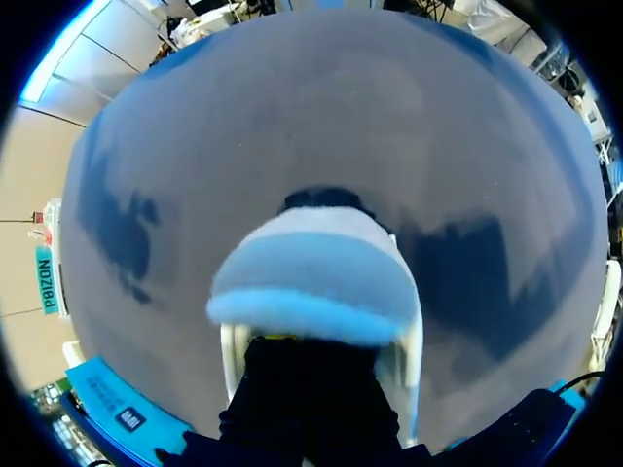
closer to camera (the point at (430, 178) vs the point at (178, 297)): the point at (430, 178)
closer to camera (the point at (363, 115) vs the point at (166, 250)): the point at (363, 115)
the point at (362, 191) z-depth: 14.6 cm
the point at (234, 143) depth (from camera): 16.2 cm
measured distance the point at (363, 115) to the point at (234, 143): 11.5 cm
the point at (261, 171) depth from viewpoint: 15.8 cm
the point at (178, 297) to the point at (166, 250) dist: 4.9 cm
